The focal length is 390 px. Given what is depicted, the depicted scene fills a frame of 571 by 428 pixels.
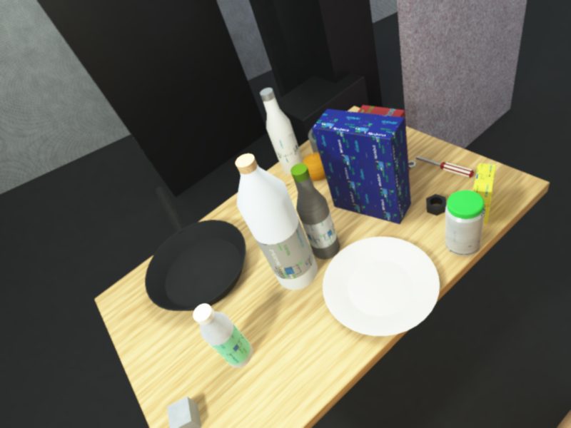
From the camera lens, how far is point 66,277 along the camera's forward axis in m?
2.30

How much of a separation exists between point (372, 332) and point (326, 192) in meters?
0.39

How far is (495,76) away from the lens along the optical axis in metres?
1.92

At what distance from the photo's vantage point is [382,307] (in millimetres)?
700

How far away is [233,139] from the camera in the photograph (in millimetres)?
2570

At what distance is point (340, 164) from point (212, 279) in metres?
0.38

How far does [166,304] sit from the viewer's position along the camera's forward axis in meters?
0.82

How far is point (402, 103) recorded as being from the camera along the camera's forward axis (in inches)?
98.45

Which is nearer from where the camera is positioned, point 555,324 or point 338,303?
point 338,303

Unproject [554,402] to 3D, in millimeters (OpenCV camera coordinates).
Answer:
(862, 604, 1235)

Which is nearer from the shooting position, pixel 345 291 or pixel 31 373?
pixel 345 291

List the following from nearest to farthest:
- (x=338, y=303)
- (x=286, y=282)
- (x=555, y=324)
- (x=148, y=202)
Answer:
(x=338, y=303)
(x=286, y=282)
(x=555, y=324)
(x=148, y=202)

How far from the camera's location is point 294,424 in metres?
0.61

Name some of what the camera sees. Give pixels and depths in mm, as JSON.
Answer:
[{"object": "bottle", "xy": [280, 133], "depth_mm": 929}, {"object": "nut", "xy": [436, 200], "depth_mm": 818}, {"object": "pan", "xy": [194, 262], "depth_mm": 905}, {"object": "box", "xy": [365, 162], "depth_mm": 731}]

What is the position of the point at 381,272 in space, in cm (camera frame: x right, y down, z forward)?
(18.6, 11.4, 74.7)

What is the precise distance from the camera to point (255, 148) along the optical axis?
262.9 cm

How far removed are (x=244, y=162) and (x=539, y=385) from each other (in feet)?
4.29

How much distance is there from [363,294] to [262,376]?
0.24m
